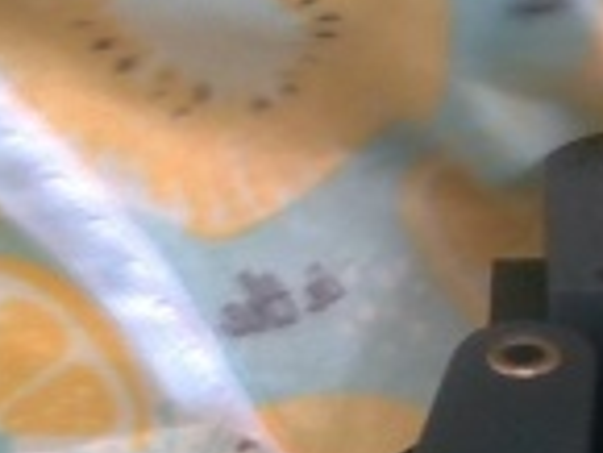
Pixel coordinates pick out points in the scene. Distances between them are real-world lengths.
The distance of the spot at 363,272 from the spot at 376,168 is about 1.5 centimeters.
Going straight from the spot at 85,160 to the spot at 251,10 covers 2.9 centimeters.
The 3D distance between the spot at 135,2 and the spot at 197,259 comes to 3.5 centimeters.
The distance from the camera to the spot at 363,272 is 12.3 centimeters.
